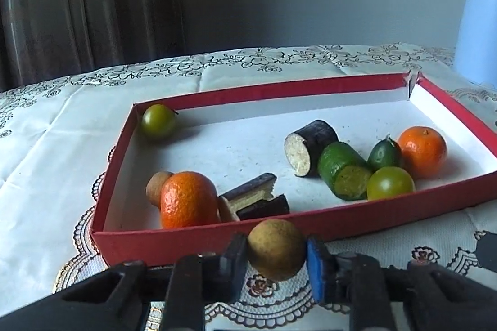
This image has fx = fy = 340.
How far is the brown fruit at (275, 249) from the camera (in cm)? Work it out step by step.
True span ~ 2.3 cm
Edges: (256, 269), (297, 228)
Span in pixels = sqrt((297 - 256)**2 + (269 - 228)**2) = 58 px
Depth = focal length * true span / span in pixels = 340 * 2.3 / 58 = 13.5 cm
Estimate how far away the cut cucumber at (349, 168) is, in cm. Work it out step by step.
True span ~ 3.1 cm
Edges: (328, 187), (362, 157)
Span in pixels = sqrt((362 - 328)**2 + (187 - 157)**2) = 45 px
Depth = focal length * true span / span in pixels = 340 * 3.1 / 45 = 23.4 cm
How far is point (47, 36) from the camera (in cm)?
63.2
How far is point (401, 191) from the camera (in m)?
0.201
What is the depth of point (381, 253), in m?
0.199
